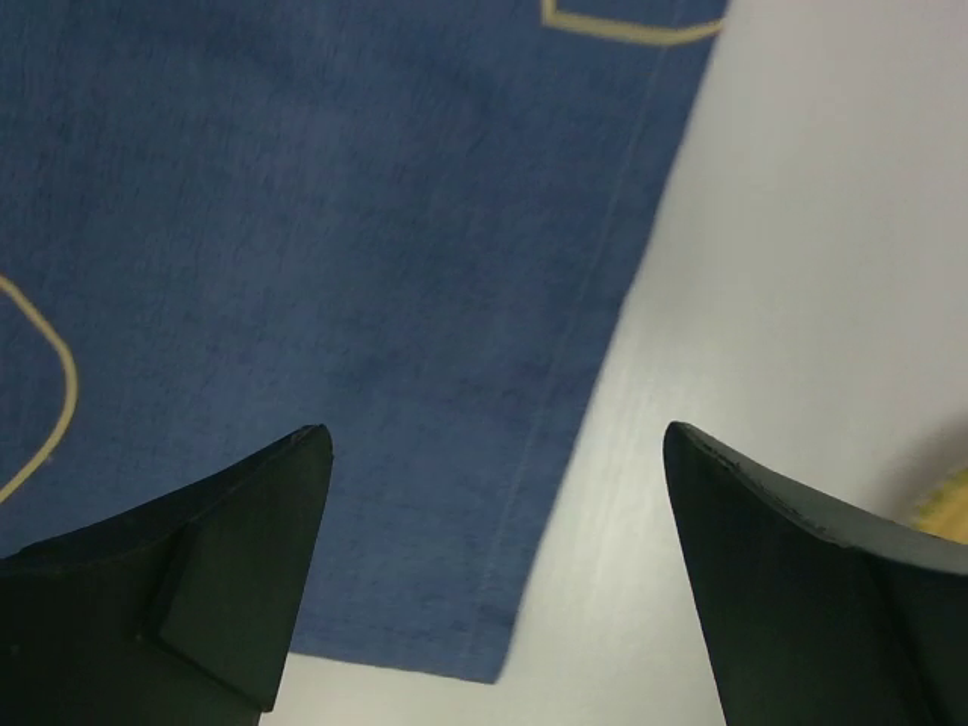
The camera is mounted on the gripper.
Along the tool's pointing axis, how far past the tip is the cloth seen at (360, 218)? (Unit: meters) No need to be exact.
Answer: 0.13 meters in the pointing direction.
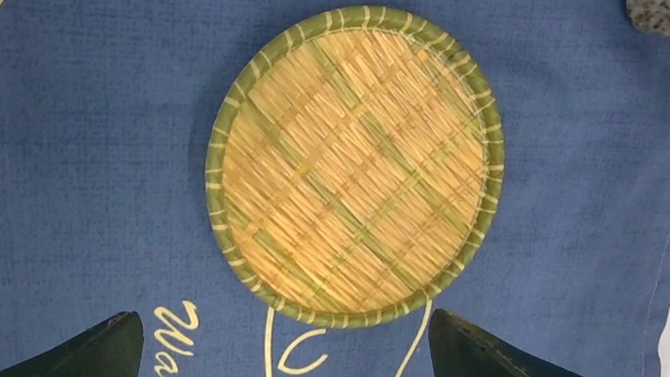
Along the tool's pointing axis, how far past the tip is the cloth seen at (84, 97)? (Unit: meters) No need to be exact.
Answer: 0.14 meters in the pointing direction.
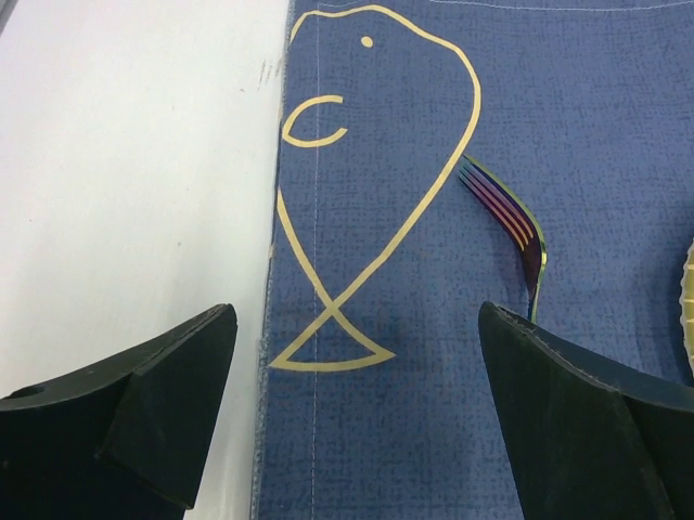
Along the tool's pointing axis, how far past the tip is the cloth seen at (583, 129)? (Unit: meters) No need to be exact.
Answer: 0.12 meters in the pointing direction.
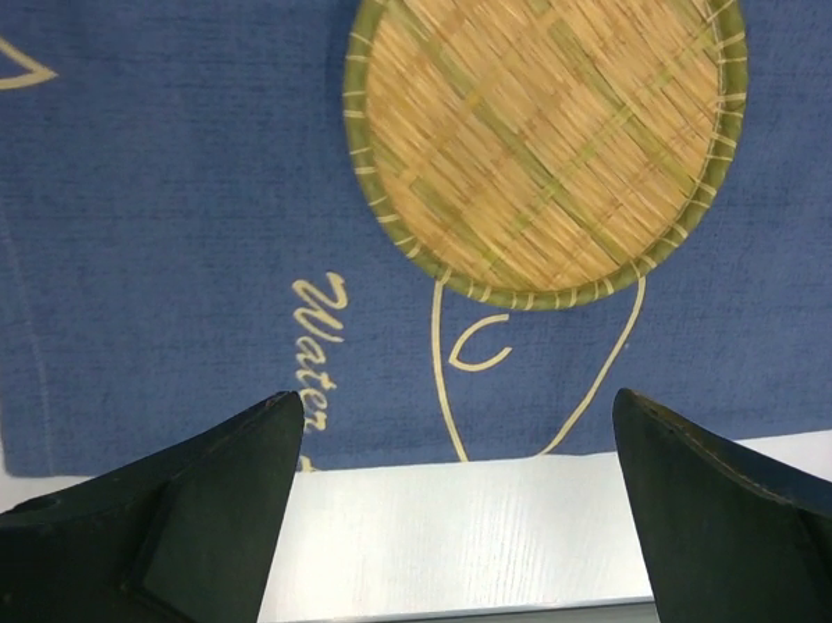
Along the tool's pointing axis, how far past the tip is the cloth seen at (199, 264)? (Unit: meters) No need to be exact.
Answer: 0.10 meters in the pointing direction.
